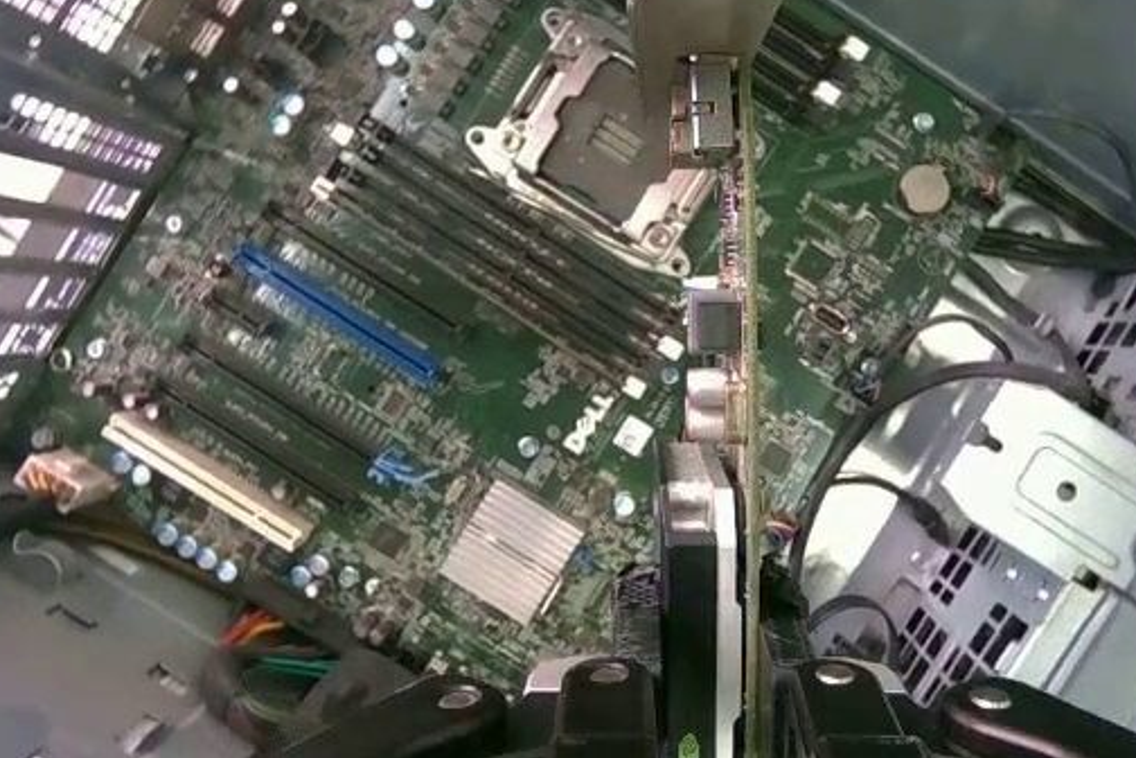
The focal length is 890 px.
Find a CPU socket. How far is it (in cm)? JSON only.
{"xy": [571, 154], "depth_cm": 35.1}
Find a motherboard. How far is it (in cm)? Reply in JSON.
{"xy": [373, 368], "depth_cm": 35.3}
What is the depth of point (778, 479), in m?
0.358
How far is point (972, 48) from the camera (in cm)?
31.8
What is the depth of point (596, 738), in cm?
8.9
